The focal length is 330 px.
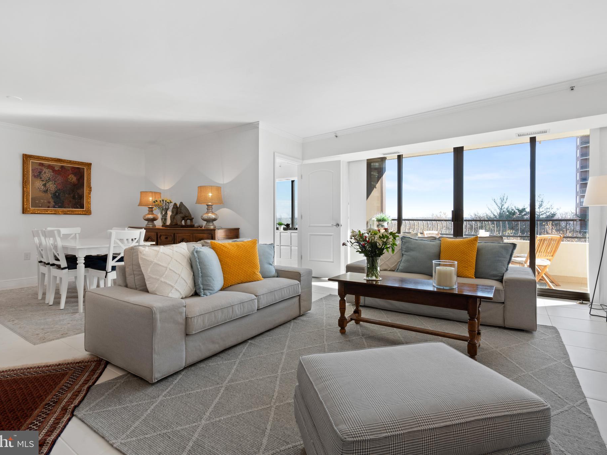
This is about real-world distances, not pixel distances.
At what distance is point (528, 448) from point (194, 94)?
13.2 feet

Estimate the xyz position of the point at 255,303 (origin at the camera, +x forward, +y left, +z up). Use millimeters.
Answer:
(2642, 383, -611)

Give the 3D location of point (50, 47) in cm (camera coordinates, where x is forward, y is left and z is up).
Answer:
(273, 210, 149)

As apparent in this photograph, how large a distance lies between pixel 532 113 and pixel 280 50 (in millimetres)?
2941

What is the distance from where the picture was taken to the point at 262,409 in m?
1.73

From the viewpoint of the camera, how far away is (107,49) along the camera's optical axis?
2772 mm

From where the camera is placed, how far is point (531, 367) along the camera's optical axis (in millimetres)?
2200

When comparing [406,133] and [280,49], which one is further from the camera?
[406,133]

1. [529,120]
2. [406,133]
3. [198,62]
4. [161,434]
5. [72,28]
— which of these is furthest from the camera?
[406,133]

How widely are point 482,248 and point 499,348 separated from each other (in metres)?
1.18

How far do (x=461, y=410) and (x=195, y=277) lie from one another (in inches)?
81.0

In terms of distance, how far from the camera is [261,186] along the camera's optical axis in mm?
4853

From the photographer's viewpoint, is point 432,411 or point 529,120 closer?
point 432,411

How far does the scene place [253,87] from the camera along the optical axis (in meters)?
3.56

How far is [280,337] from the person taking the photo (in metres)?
2.80

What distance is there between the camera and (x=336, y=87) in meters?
3.55

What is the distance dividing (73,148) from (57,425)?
17.2 feet

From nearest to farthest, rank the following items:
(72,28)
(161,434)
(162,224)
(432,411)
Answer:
(432,411) → (161,434) → (72,28) → (162,224)

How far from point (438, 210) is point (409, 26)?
12.2ft

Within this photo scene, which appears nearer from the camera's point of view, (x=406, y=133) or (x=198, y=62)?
(x=198, y=62)

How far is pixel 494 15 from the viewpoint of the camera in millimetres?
2323

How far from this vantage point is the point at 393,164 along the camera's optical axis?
19.3 ft

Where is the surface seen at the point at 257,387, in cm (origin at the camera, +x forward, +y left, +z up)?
(196, 27, -96)
